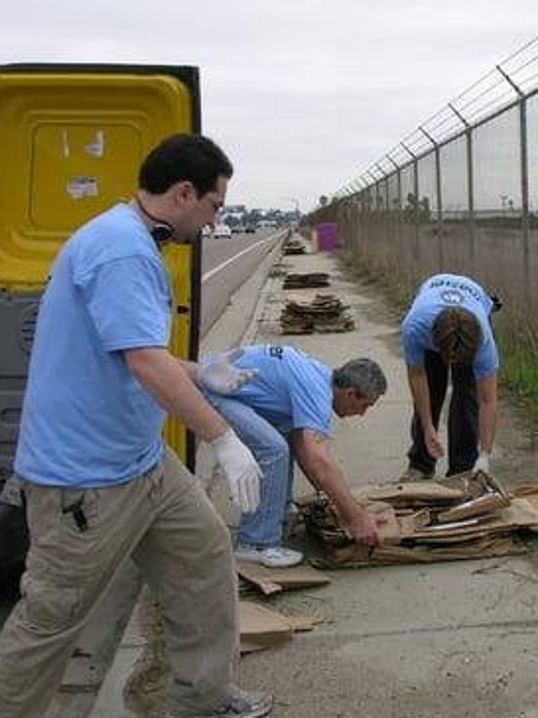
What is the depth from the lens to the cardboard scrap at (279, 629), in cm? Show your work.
Edges: (239, 625), (322, 621)
True size across the line of sight: about 31.3 cm
Size in the image = sqrt((322 - 239)^2 + (625 - 621)^2) = 83 px
Focal length: about 1130 px
Distance from the camera = focal length * true size / size in the image = 1130 * 31.3 / 83 = 426.1 cm
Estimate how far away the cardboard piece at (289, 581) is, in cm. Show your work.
Edges: (238, 576), (330, 582)
True size across the line of sight: about 39.1 cm
Size in the image = sqrt((330 - 238)^2 + (582 - 576)^2) = 92 px
Distance from the camera = focal length * true size / size in the image = 1130 * 39.1 / 92 = 480.2 cm
